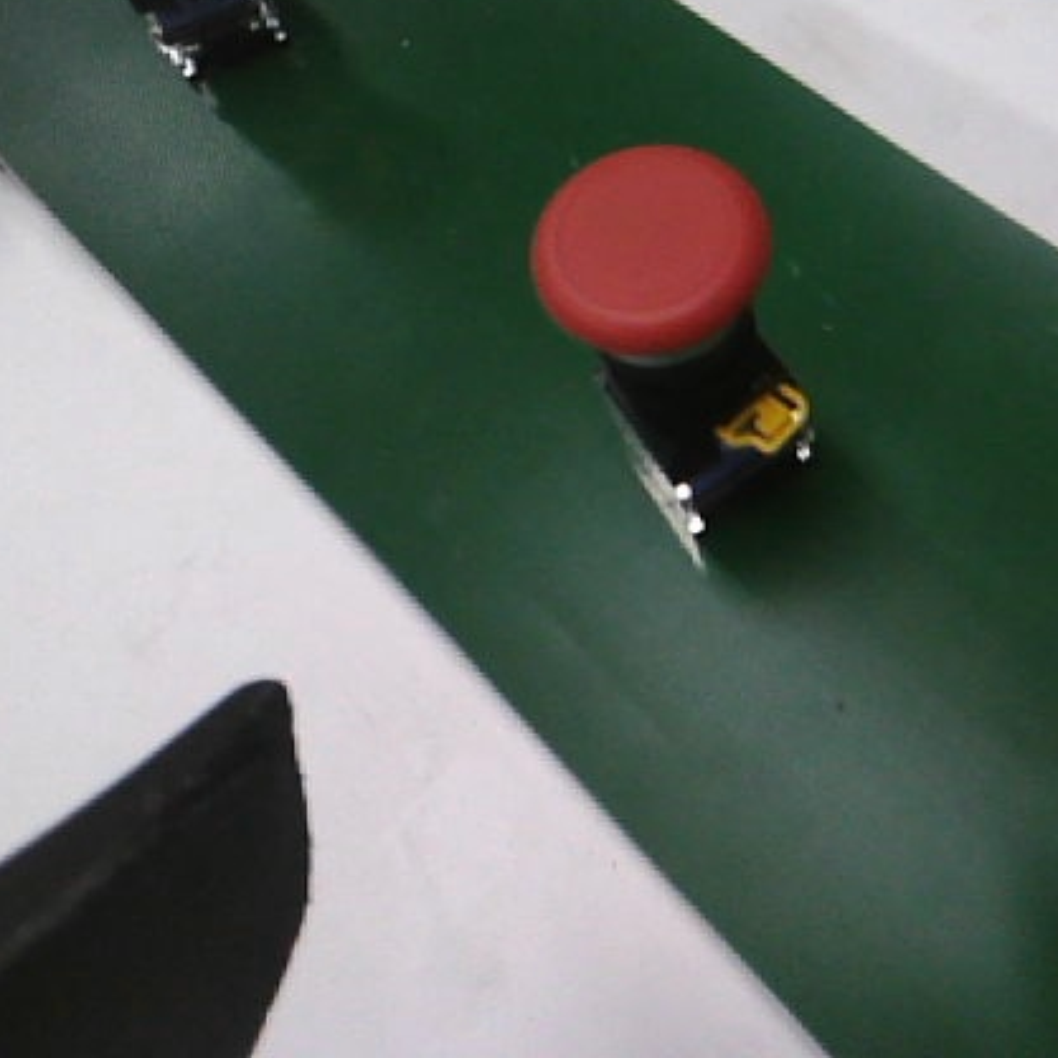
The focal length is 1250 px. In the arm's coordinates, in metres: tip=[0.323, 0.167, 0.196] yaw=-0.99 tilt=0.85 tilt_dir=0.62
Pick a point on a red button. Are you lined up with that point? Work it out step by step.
Red button: at (653, 247)
Going straight down, the gripper lands at: (759, 914)
Offset right in the image: about -0.011 m
Offset up in the image: about 0.086 m
Image right, in the arm's axes = (cos(yaw), sin(yaw)) = (cos(-0.99), sin(-0.99)) = (0.549, -0.836)
Image up, in the arm's axes = (-sin(yaw), cos(yaw)) = (0.836, 0.549)
Move = offset right * image right + offset up * image up = -0.011 * (0.549, -0.836) + 0.086 * (0.836, 0.549) = (0.066, 0.056) m
Target = tip + move = (0.323, 0.167) + (0.066, 0.056) = (0.389, 0.223) m
Length of the move = sqrt(0.066^2 + 0.056^2) = 0.087 m
Lined up (within 0.02 m)? 0.087 >= 0.02, so no
